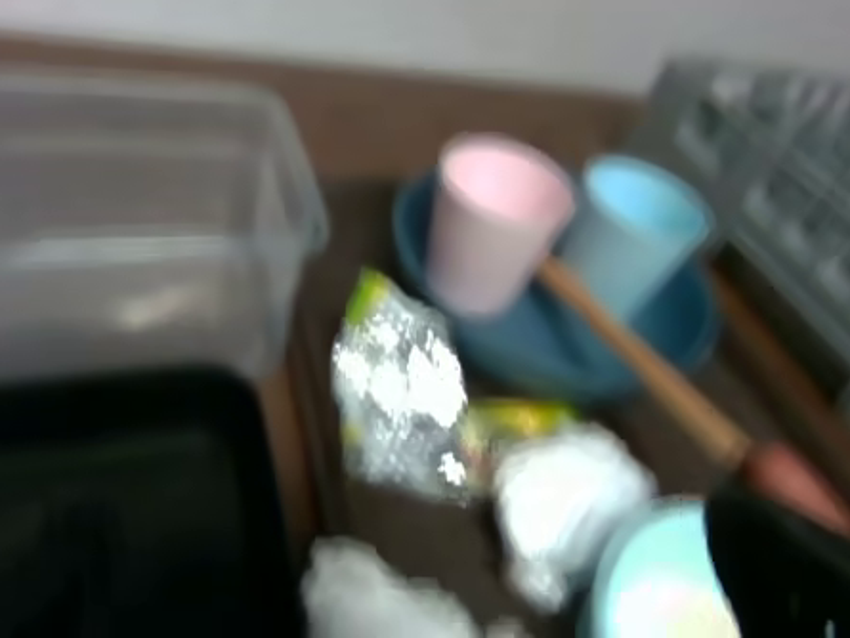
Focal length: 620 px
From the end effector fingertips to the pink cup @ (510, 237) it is 24.3 cm.
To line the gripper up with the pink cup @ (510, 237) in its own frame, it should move 5.2 cm to the right and 4.3 cm down.
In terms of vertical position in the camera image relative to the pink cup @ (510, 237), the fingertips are further down.
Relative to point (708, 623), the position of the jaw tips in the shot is higher.
